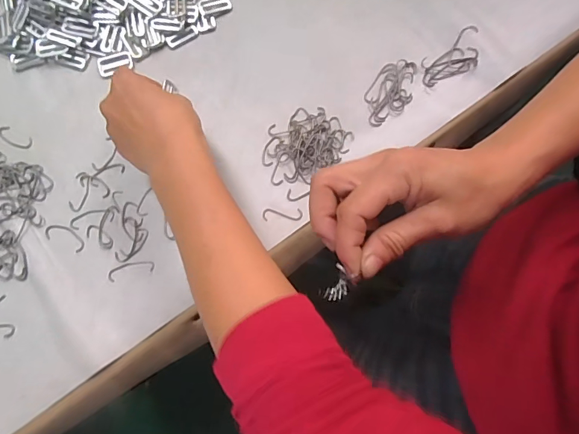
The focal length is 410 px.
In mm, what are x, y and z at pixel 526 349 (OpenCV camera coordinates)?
(172, 97, 303)

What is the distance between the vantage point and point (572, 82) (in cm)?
27.4

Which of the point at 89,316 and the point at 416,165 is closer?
the point at 416,165

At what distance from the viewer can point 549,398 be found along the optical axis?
0.910 feet

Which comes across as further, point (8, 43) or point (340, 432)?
point (8, 43)

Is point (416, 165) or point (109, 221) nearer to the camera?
point (416, 165)

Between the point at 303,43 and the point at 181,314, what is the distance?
0.290 metres

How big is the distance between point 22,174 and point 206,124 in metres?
0.180

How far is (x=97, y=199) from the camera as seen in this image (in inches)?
14.77

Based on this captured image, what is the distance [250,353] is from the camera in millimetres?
211

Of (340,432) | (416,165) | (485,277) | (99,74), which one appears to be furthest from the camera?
(99,74)

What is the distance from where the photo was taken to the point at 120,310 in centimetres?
35.0

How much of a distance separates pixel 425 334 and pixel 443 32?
0.300m

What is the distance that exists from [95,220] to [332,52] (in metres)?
0.283

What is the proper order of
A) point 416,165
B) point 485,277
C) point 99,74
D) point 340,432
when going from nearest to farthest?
point 340,432, point 416,165, point 485,277, point 99,74

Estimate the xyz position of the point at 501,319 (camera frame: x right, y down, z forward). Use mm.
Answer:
(165, 81, 323)

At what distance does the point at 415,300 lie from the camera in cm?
44.3

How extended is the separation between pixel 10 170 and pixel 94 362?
0.198m

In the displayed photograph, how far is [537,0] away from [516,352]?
1.182 feet

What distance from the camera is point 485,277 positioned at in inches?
13.65

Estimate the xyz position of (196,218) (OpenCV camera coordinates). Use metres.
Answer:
(-0.059, 0.001, 0.257)

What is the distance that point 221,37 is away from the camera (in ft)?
1.373

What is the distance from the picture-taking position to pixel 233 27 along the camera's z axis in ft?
1.378
